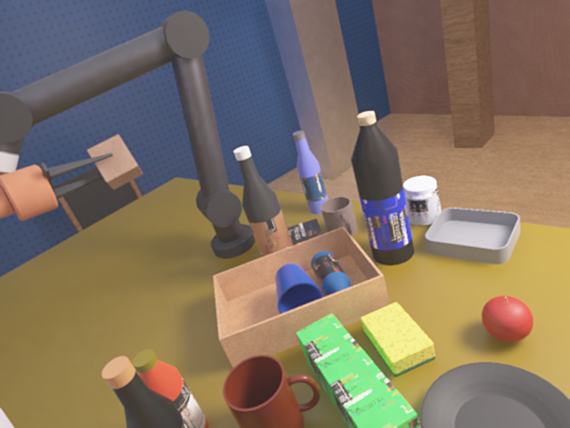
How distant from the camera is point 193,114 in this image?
0.896m

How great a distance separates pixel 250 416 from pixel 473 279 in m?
0.464

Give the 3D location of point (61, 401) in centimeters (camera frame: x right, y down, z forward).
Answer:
(-42.4, 35.6, 74.7)

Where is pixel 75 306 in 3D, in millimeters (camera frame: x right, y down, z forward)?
(-558, 245, 1044)

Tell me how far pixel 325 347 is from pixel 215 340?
0.890 ft

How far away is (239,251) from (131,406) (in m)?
0.592

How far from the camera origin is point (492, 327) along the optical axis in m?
0.570

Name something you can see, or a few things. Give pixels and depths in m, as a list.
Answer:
- mug (259, 388): 0.594 m
- tray (475, 234): 0.820 m
- bottle (169, 386): 0.536 m

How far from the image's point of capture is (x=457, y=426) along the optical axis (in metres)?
0.497

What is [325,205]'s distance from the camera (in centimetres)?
97.5

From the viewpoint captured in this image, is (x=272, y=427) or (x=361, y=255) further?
(x=361, y=255)

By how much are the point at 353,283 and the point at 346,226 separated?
5.85 inches

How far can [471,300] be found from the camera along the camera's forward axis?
2.211 feet

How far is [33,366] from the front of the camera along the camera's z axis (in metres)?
0.870

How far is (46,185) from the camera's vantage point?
26.35 inches

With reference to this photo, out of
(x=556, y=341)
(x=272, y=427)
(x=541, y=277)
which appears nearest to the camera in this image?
(x=272, y=427)

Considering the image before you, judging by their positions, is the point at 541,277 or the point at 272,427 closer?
the point at 272,427

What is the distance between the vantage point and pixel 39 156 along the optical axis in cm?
249.8
